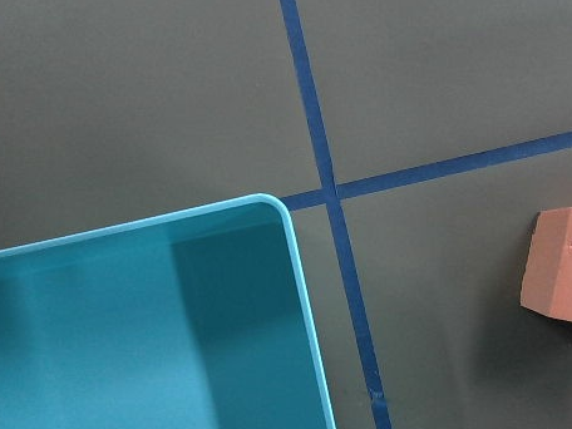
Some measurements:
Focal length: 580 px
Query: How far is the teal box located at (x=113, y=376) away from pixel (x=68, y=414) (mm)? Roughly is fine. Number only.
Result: 39
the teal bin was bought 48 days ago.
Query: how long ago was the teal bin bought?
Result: 48 days ago
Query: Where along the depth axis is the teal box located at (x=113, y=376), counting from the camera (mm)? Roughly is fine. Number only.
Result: 384
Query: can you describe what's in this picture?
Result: an empty-looking teal bin with a lighter rim sits at the lower left on a dark grey surface. blue lines of tape cross on the surface near the middle, and part of a salmon-colored object shows at the right edge.
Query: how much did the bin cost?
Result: i can't tell what it cost from a photo.
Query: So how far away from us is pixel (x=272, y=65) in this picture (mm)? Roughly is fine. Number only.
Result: 379
